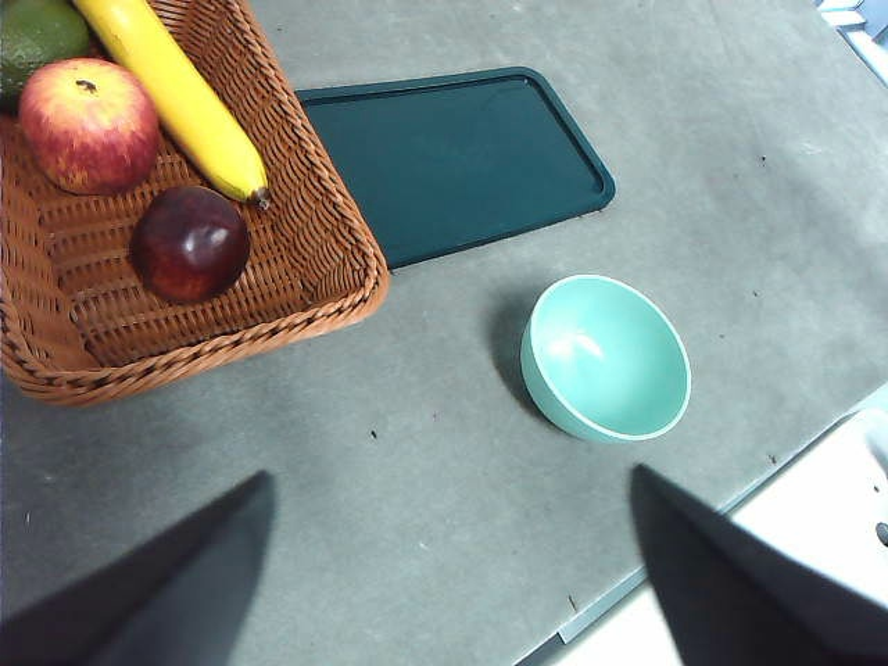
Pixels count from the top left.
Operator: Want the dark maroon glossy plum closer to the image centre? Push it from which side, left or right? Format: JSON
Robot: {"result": "left"}
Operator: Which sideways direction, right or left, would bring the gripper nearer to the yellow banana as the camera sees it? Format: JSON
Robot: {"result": "left"}
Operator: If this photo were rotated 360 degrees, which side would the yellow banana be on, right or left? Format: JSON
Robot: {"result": "left"}
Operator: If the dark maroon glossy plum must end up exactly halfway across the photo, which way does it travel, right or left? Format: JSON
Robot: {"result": "right"}
